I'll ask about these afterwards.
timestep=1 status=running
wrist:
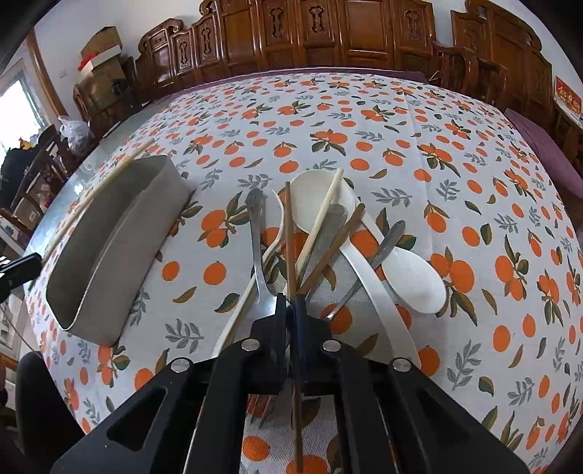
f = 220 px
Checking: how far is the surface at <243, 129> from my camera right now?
31.1 cm.
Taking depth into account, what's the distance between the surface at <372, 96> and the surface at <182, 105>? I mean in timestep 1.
50.9 cm.
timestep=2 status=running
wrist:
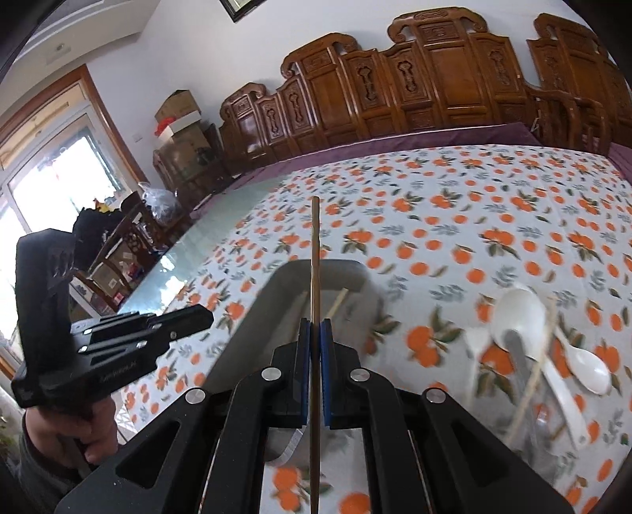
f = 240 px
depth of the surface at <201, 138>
171.0 cm.
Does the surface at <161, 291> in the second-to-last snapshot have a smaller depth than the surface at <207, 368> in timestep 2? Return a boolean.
True
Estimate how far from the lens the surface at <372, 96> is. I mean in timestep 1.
32.9 cm.
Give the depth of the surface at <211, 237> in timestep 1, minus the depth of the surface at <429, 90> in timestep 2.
-64.6 cm.
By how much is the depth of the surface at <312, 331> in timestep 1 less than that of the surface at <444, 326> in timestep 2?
11.5 cm.
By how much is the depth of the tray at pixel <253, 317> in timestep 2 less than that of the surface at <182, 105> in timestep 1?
23.6 cm.
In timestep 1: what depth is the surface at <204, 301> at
16.4 cm.
